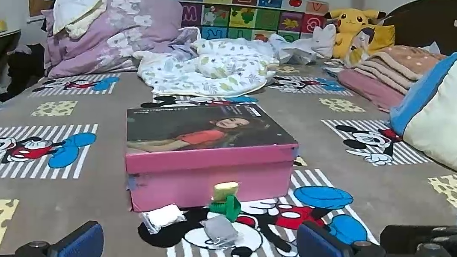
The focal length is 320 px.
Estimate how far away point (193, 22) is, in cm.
198.7
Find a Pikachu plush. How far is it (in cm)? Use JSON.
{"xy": [351, 22], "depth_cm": 188.4}
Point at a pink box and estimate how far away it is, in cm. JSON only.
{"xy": [182, 151], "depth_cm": 50.9}
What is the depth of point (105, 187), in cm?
59.3
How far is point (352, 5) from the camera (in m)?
2.063
